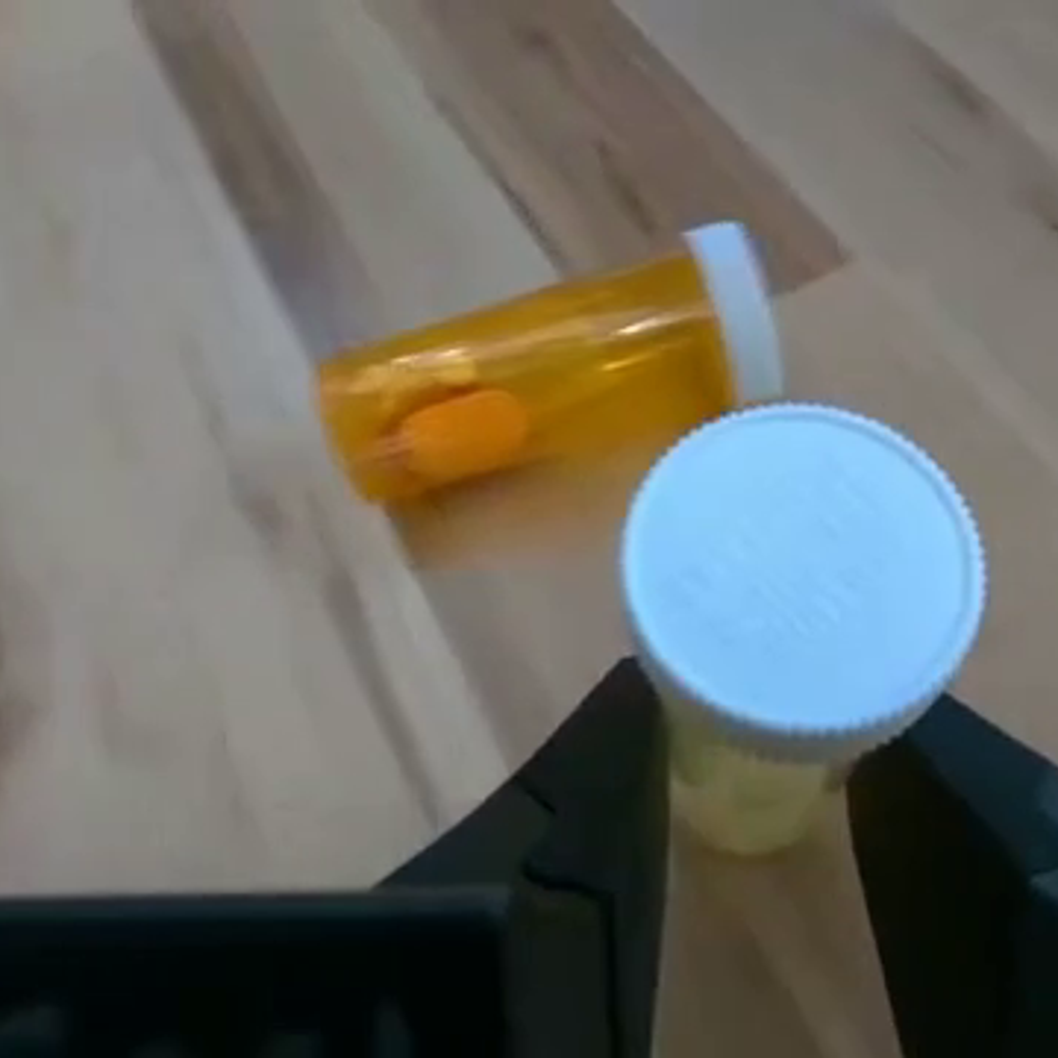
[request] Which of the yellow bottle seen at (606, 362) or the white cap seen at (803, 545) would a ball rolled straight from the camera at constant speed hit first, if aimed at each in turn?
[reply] the white cap
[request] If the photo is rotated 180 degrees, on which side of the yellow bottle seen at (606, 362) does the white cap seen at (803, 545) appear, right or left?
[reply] left
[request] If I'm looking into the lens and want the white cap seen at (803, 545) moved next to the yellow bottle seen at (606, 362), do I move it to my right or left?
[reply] right
